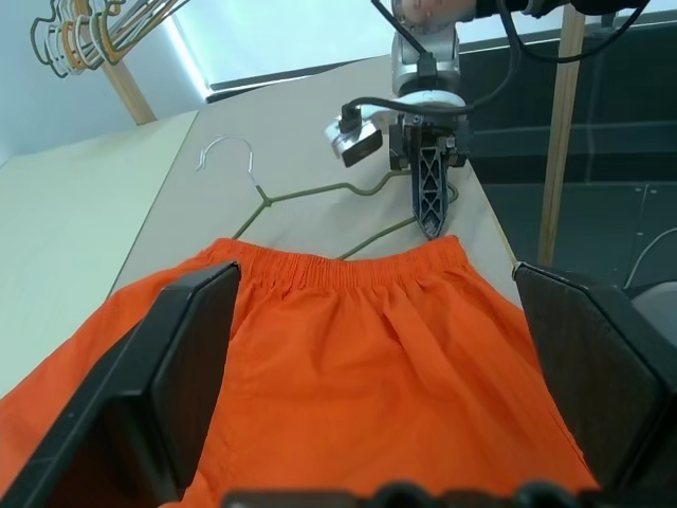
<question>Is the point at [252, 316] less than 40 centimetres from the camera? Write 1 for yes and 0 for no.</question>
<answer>1</answer>
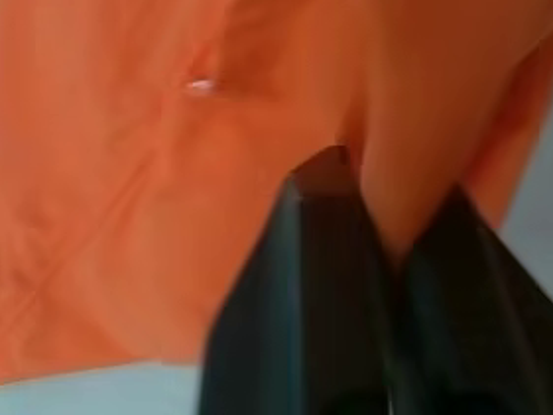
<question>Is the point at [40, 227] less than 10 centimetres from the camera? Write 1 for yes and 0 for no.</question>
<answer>0</answer>
